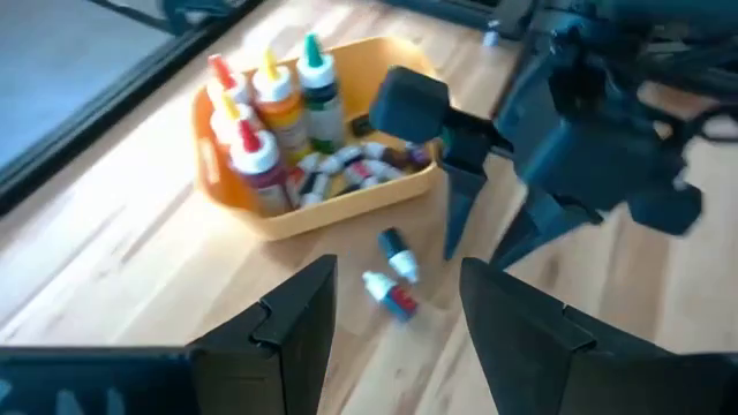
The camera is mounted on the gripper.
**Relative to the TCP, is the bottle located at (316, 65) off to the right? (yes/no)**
no

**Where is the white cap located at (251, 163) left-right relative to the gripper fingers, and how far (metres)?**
left: 0.093 m

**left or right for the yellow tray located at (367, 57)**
left

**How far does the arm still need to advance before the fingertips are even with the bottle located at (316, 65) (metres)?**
0.232 m

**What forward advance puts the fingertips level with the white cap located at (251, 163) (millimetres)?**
157 mm

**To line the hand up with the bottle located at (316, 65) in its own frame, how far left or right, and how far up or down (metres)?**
left: 0.056 m, then up: 0.063 m

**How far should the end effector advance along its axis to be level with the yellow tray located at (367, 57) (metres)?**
0.291 m

